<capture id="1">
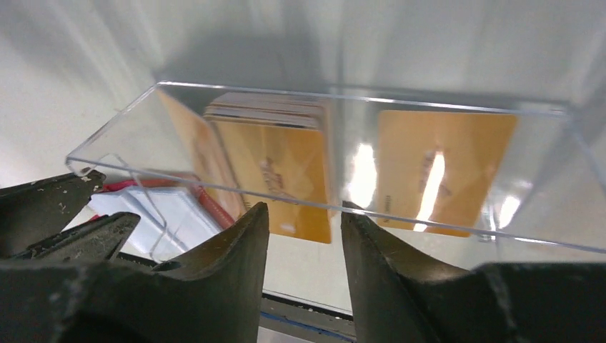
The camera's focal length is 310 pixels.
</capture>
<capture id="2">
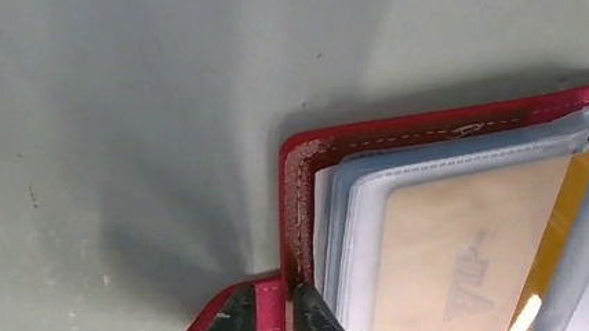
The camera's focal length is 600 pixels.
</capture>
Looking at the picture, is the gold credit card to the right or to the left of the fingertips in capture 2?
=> Right
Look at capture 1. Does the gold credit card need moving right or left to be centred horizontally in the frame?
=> Left
